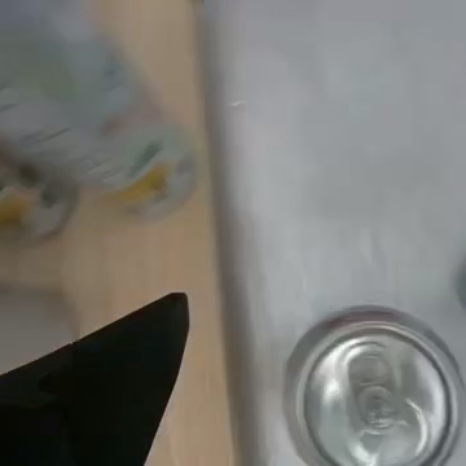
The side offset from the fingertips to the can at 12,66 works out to 8 centimeters left.
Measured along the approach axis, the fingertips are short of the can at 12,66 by 2 centimeters.
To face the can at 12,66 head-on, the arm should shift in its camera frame up.
